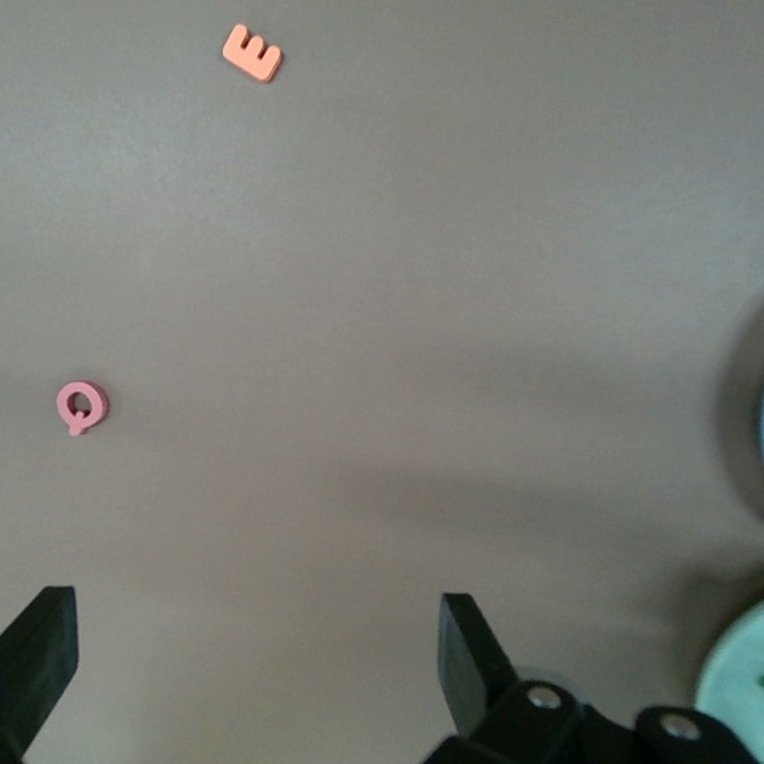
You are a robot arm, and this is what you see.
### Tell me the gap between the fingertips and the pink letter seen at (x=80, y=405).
30.2 cm

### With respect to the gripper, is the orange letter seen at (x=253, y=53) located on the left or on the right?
left

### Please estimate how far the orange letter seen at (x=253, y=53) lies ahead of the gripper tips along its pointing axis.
21.9 cm

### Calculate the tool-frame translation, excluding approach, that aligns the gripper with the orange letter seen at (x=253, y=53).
1.6 cm to the left, then 24.2 cm up

